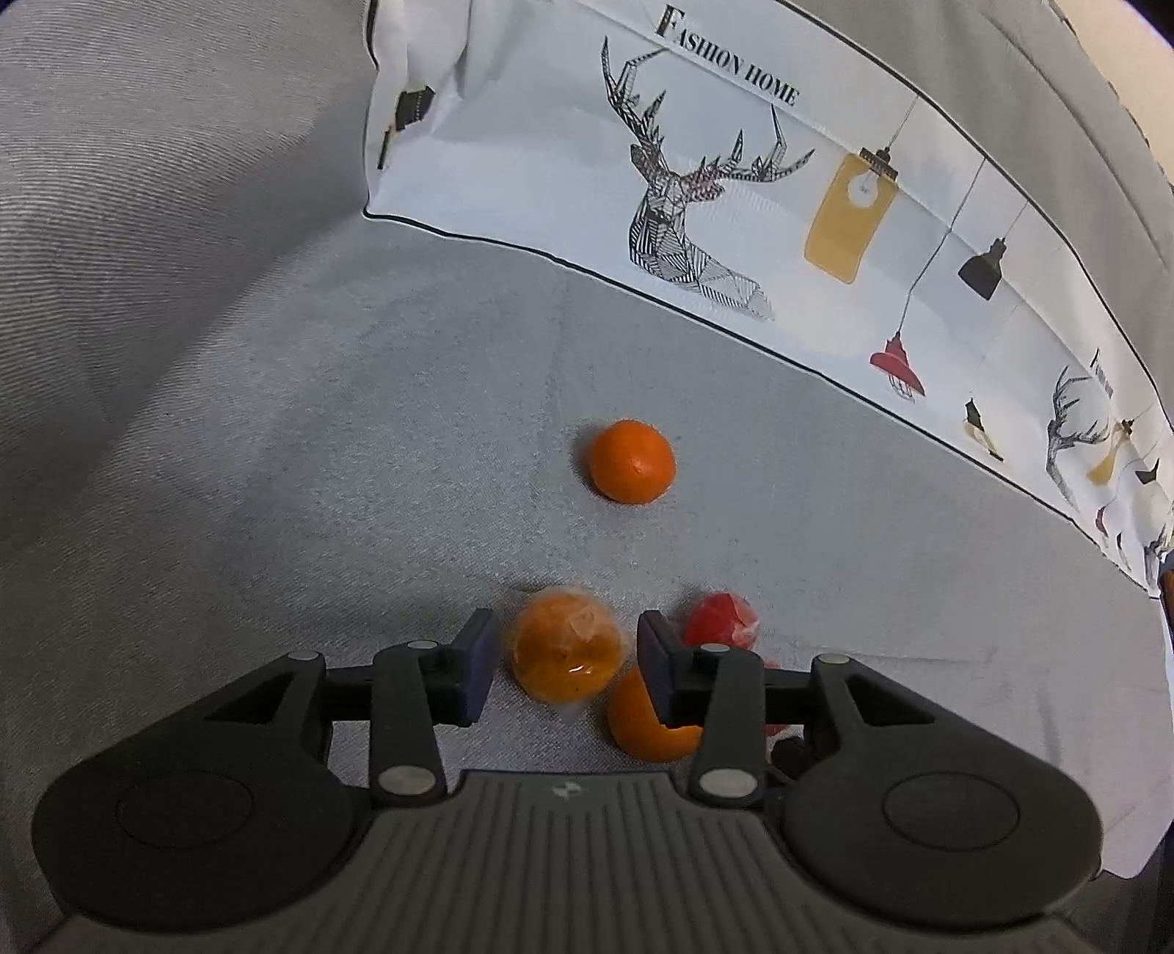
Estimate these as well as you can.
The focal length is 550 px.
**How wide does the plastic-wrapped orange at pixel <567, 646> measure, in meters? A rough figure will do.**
0.04 meters

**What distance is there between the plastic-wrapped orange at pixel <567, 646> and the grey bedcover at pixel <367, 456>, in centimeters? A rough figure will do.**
11 centimeters

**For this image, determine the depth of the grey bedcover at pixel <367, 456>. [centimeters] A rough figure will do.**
21 centimeters

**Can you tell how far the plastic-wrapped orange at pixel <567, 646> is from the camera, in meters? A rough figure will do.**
0.17 meters

